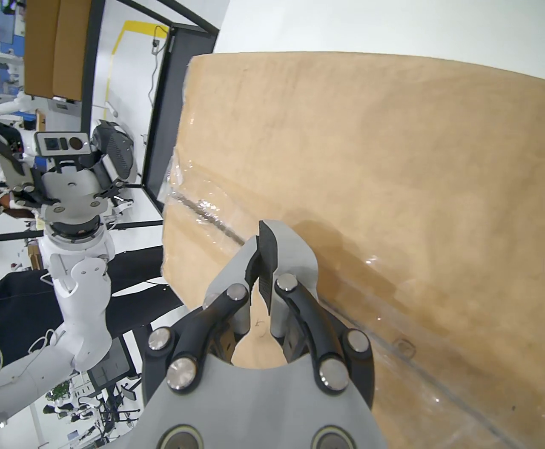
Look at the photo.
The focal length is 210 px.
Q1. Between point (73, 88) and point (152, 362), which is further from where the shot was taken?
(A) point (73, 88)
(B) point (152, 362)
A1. A

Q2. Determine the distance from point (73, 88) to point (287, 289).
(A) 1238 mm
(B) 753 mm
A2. B

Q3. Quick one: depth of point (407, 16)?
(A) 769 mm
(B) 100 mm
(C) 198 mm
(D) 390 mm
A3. C

